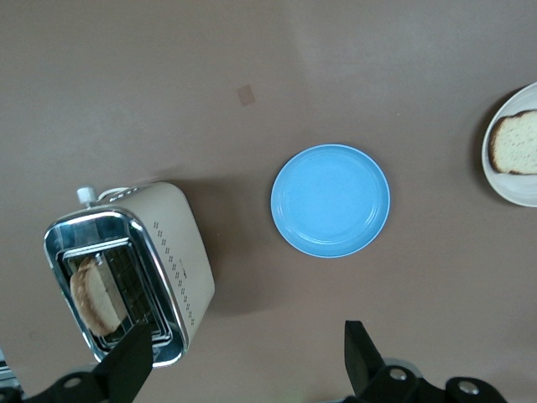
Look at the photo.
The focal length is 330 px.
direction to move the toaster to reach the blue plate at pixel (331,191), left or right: right
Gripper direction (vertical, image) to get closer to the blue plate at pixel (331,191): up.
